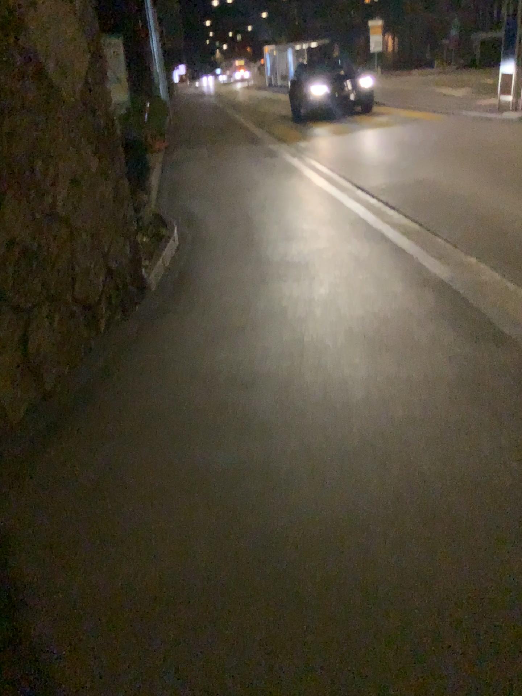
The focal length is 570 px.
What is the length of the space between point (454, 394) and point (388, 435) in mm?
468

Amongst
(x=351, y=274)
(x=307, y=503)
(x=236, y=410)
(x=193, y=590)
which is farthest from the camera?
(x=351, y=274)

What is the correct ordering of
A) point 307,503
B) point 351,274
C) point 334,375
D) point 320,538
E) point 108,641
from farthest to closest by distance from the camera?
1. point 351,274
2. point 334,375
3. point 307,503
4. point 320,538
5. point 108,641

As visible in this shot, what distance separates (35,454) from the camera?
2.42 m

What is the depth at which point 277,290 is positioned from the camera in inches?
157

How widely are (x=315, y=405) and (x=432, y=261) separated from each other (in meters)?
2.31

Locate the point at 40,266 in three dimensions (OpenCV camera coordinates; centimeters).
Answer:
(-108, -37, 285)

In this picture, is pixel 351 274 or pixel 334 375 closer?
pixel 334 375

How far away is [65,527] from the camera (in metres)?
2.00

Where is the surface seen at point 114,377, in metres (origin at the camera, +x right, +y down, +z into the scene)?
(-0.76, 0.20, 3.00)

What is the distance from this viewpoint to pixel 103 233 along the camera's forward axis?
139 inches

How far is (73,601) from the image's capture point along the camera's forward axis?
172 cm

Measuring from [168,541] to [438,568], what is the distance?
0.86m

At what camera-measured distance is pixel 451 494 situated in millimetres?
2037

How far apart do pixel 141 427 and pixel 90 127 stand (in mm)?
1881

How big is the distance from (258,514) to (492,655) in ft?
2.70

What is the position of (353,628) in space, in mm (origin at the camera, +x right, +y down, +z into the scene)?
(257, 788, 1574)

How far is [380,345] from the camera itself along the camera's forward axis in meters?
3.14

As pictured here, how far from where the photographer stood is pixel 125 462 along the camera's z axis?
2.32m

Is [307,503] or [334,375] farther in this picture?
[334,375]

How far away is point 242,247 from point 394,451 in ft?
10.0

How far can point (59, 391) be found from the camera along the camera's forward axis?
291cm
